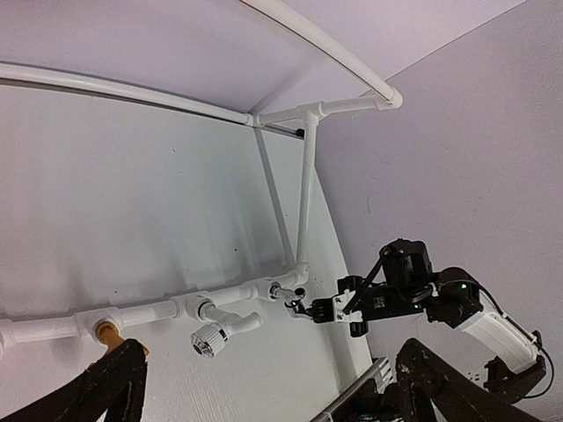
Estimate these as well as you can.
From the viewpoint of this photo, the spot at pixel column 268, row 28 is 48.3 cm away.
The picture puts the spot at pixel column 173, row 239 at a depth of 47.6 cm.
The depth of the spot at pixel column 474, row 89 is 60.1 cm.
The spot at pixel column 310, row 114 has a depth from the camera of 62.1 cm.
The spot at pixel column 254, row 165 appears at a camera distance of 69.4 cm.
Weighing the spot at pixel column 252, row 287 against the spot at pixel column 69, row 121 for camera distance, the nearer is the spot at pixel column 69, row 121.
